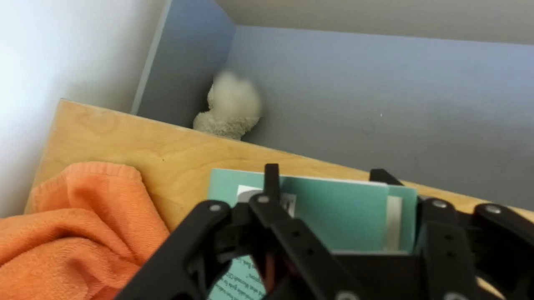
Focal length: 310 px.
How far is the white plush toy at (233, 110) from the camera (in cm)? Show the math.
True size ≈ 8.7 cm
Edges: (207, 97), (257, 122)
Size in the image = √((257 - 207)² + (122 - 97)²) = 56 px
Distance from the camera = focal length · true size / size in the image = 310 · 8.7 / 56 = 48.2 cm
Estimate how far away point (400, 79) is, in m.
0.436
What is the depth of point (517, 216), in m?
0.113
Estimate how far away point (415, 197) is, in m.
0.130
